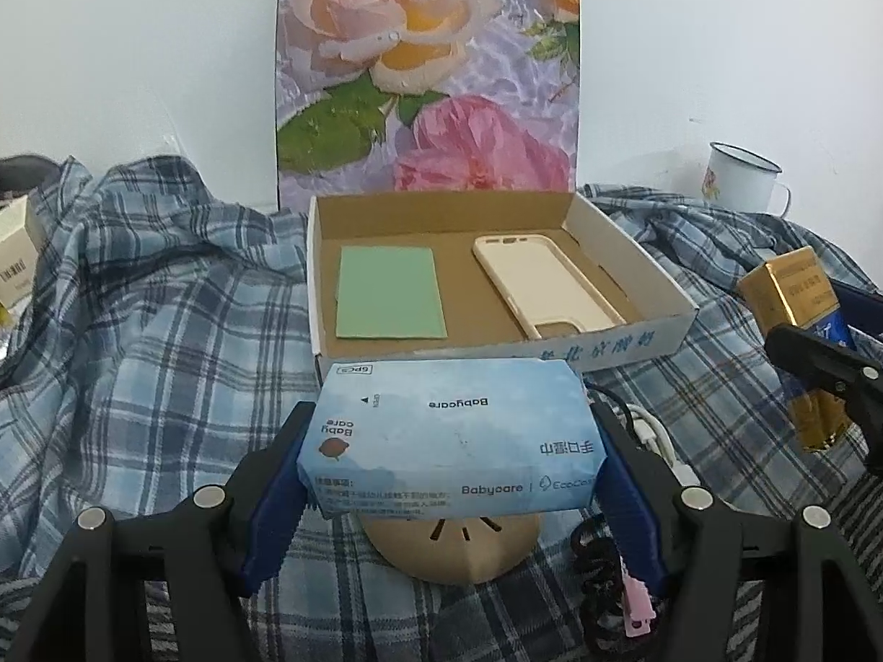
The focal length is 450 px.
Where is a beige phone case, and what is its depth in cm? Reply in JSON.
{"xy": [531, 272], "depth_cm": 34.2}
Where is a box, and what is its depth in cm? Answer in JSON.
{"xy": [570, 226], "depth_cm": 40.1}
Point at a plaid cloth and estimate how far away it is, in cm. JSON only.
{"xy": [158, 353], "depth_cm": 21.3}
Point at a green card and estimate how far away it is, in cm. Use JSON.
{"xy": [387, 288], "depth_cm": 29.9}
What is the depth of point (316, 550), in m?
0.157
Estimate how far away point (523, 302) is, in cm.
31.0
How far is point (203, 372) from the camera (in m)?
0.223
